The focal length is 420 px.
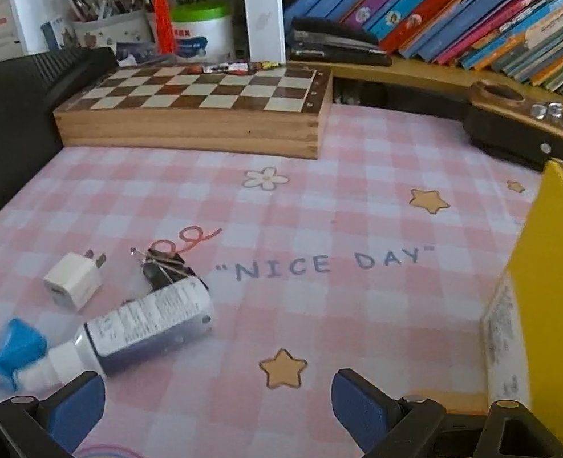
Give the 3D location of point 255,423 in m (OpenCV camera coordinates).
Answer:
(-0.011, 0.097, 0.197)

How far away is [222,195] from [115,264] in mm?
107

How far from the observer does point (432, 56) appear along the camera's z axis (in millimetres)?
515

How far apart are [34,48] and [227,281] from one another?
0.602m

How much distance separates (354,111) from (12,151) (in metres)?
0.380

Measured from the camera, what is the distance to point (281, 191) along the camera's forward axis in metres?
0.352

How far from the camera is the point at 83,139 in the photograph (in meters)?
0.421

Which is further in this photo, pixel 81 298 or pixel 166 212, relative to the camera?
pixel 166 212

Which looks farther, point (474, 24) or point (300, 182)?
point (474, 24)

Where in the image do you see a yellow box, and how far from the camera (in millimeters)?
[561,280], 150 millimeters

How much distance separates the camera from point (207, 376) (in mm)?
218

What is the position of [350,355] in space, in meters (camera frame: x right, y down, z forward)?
(0.040, 0.070, 0.230)

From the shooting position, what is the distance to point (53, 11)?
0.614m

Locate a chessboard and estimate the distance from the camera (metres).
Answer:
[201,108], 0.380 metres

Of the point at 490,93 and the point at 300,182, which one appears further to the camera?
the point at 490,93

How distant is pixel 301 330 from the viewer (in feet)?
0.798

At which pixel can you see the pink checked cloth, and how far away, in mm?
(332, 200), 343 mm

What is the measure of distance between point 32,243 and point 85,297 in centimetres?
9.8

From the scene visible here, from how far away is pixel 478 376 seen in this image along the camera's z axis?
0.711 feet

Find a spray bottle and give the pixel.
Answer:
(138, 331)

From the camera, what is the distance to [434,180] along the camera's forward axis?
37.0cm
